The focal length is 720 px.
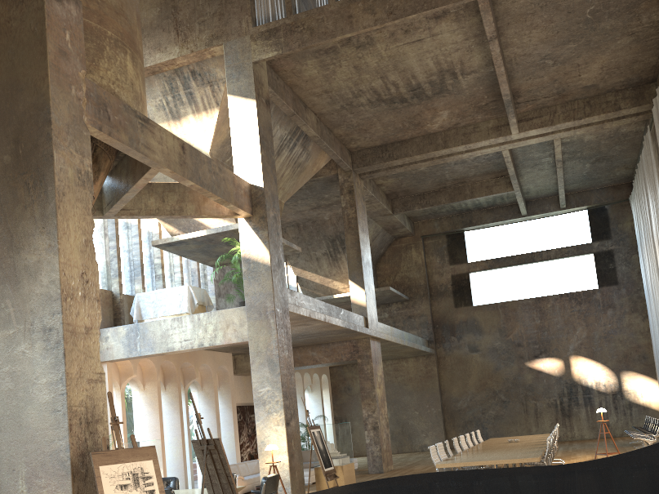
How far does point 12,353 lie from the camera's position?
22.9ft

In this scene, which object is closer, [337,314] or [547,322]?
[337,314]

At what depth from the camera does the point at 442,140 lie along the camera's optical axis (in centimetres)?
2089

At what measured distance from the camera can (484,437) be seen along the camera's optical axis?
27.9 meters

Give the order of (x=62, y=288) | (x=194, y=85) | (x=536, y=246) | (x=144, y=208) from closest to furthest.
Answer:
1. (x=62, y=288)
2. (x=144, y=208)
3. (x=194, y=85)
4. (x=536, y=246)

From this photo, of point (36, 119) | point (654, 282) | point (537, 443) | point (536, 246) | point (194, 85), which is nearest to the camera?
point (36, 119)

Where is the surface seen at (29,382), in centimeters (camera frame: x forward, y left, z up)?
(685, 296, -132)

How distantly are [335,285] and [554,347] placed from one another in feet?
28.8

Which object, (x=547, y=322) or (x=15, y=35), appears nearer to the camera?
(x=15, y=35)

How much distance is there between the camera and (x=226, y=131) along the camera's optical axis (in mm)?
16637

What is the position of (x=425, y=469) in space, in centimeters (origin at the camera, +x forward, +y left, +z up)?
(1945, -269, -617)

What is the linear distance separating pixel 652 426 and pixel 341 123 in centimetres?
1206

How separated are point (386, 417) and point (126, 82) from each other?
13.3 meters

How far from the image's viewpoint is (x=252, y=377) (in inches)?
531

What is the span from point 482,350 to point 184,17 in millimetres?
18236

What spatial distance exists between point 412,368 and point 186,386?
496 inches

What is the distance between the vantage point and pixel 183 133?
16439 millimetres

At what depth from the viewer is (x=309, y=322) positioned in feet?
52.9

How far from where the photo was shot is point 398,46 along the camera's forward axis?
16.0m

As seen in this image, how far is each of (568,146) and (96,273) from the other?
62.1ft

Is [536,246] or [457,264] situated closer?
[457,264]

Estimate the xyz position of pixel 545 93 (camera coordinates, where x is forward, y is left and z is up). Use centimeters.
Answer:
(1926, -547, 385)

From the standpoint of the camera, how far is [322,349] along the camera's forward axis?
68.3 feet
